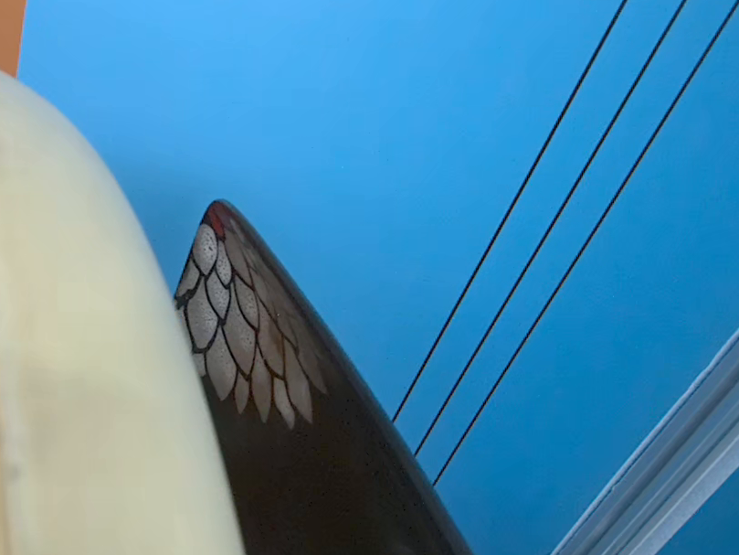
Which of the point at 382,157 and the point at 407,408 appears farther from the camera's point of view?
the point at 407,408

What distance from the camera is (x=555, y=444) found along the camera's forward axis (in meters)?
0.608

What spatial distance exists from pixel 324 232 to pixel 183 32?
5.95 inches

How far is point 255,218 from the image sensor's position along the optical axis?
0.380 m

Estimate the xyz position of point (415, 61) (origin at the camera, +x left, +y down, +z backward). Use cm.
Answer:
(-2.2, -11.6, -36.6)

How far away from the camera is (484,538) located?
0.659m

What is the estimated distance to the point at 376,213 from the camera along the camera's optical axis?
0.412 m

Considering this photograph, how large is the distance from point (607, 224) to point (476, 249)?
0.096 m

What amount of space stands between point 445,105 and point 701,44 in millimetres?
160

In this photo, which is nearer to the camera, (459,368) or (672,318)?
(459,368)

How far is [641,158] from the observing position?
464 millimetres

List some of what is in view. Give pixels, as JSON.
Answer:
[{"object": "cream-yellow plate", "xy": [97, 486]}, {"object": "black floral plate", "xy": [353, 486]}]

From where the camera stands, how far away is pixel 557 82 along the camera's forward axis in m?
0.409

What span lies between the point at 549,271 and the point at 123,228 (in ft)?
1.386

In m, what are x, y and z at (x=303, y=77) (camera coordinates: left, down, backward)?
(0.039, -0.105, -0.345)

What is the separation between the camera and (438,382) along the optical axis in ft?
1.699

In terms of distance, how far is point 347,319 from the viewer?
1.478 ft

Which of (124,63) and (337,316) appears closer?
(124,63)
